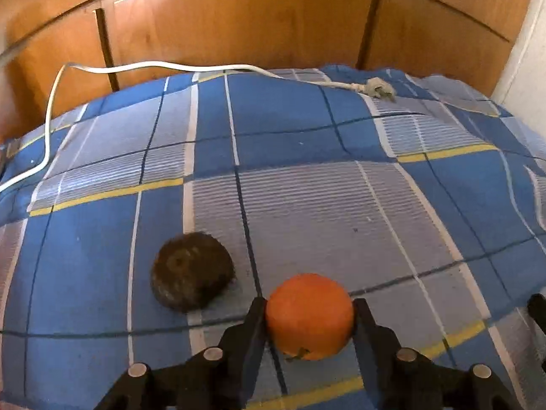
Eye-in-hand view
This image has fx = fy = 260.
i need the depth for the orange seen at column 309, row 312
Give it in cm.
9.7 cm
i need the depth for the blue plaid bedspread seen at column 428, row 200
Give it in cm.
19.4 cm
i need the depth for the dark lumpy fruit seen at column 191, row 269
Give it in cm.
11.4 cm
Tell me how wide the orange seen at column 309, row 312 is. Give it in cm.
3.6 cm
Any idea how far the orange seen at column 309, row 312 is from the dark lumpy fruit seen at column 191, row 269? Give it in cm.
6.0 cm
